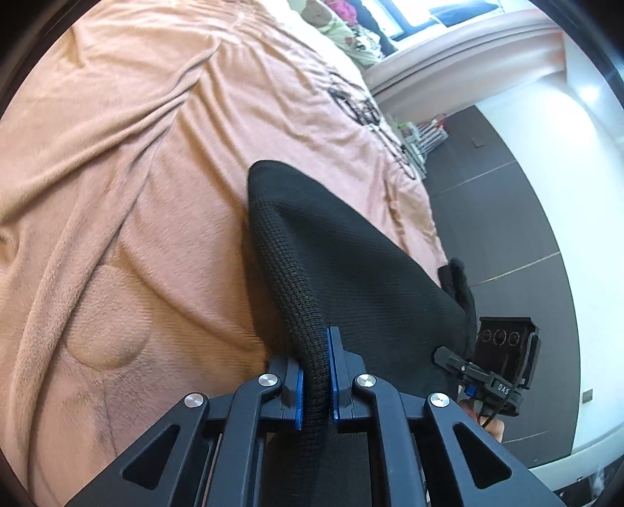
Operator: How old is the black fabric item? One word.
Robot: Unknown
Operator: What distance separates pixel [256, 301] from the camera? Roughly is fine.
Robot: Roughly 148 millimeters.
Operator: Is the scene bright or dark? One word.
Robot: Bright
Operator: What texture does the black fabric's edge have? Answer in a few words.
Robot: Ribbed knit
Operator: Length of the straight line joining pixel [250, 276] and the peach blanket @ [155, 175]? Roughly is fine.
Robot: 91 millimeters or so.
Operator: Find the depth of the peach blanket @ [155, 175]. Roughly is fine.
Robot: The camera is 118 millimeters from the peach blanket @ [155, 175].
